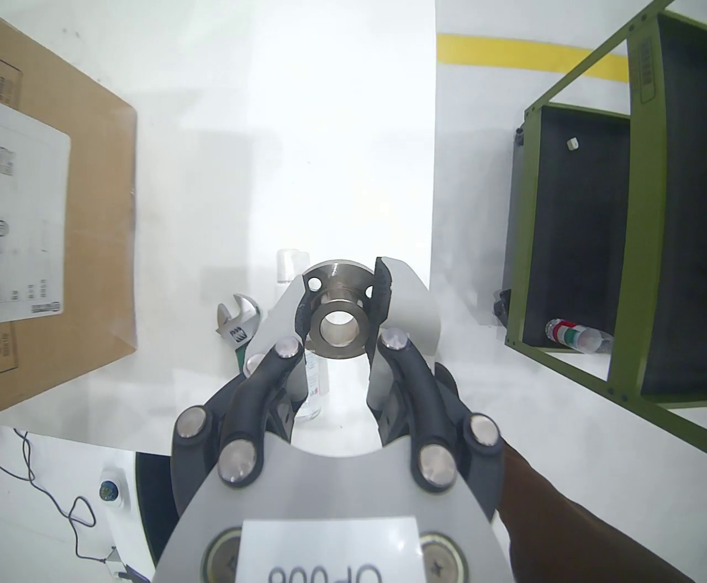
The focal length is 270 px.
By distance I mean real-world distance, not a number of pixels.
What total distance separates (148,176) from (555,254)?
873 millimetres

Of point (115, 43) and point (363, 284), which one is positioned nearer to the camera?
point (363, 284)

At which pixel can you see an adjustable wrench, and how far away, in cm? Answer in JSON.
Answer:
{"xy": [238, 324], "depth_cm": 24.2}

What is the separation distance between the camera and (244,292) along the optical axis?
247 millimetres

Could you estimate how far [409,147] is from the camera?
225mm

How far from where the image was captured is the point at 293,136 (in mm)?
232

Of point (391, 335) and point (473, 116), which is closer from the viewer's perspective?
point (391, 335)

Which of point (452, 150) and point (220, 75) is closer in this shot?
point (220, 75)

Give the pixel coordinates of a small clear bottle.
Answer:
[293,265]

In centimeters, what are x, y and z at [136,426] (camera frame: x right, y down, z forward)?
(-21.5, 15.2, 26.6)

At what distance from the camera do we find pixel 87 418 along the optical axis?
27.0 centimetres

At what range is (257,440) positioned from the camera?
6.1 centimetres

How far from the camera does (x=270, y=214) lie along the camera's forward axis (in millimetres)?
239

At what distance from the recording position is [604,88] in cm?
74.0

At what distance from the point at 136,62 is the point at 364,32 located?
0.22 m

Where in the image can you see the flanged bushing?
(337, 324)

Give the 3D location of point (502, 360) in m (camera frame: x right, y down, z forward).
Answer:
(0.520, 0.258, 0.837)

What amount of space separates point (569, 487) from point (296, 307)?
1.34 metres

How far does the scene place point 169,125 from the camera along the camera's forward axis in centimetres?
23.9

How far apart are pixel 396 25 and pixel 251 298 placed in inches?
10.86
